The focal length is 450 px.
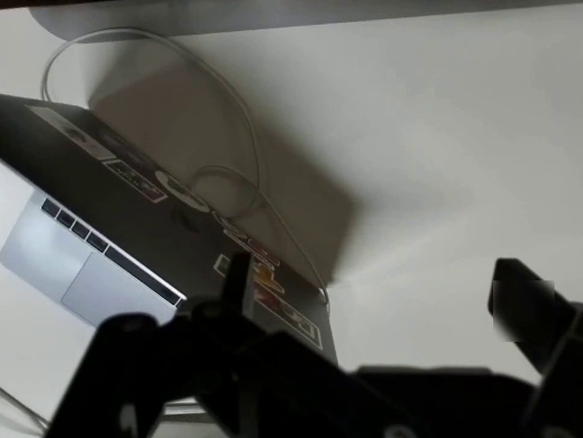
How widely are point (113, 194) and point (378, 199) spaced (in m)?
0.241

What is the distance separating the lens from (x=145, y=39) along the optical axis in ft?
1.344

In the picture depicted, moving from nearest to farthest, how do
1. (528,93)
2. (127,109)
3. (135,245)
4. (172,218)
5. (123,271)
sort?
(135,245) → (172,218) → (528,93) → (127,109) → (123,271)

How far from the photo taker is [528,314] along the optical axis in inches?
5.34

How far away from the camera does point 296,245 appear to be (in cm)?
45.6

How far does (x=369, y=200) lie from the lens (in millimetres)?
432

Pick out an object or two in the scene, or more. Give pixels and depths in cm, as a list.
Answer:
- lid (155,225): 31.2 cm

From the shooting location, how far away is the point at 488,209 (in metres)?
0.420

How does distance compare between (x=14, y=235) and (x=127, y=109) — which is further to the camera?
(x=14, y=235)

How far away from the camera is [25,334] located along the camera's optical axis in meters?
0.544

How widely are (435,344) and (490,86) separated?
0.867ft

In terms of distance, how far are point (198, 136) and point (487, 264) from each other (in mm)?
309

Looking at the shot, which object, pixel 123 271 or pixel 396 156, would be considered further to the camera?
pixel 123 271

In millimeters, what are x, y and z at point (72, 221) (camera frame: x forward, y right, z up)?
(469, -231, -3)

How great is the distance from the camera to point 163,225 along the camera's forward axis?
32.2cm

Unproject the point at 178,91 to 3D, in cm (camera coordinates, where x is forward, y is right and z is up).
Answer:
(42.1, -10.6, 12.0)

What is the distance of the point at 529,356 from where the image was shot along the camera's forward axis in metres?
0.137

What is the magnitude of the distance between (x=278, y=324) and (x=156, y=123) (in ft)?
0.788
